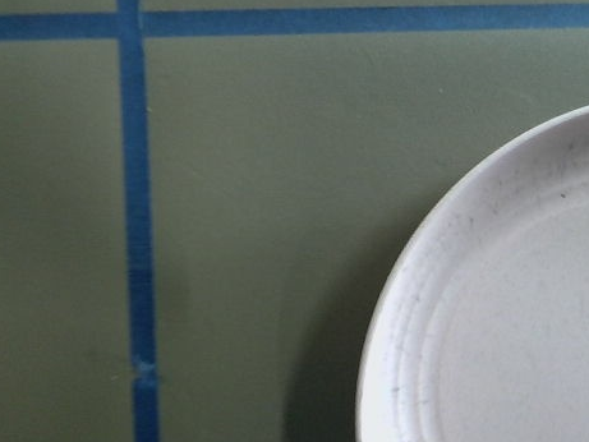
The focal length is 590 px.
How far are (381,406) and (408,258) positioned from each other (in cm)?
5.7

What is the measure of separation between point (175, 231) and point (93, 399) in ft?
0.24

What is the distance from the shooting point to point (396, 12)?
23.6 cm

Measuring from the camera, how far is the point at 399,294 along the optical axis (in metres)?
0.22

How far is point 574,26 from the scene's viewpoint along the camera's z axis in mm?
245

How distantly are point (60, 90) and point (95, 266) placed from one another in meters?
0.07

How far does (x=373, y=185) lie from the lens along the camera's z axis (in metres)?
0.24

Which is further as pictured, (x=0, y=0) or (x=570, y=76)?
(x=570, y=76)

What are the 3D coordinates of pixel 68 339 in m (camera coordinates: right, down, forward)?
(-0.088, 0.046, 0.229)

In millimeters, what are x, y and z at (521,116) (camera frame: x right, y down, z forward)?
(93, -43, 245)

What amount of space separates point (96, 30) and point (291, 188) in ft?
0.32

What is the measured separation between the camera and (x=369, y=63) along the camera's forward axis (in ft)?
0.77

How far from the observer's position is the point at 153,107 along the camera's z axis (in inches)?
8.96

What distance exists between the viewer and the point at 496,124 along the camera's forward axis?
244mm

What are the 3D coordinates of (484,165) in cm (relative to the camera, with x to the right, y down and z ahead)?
(6.8, -2.0, 21.3)

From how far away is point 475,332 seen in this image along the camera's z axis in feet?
0.78

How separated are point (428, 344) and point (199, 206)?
104mm

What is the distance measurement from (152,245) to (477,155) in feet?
0.44

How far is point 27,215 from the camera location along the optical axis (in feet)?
0.74
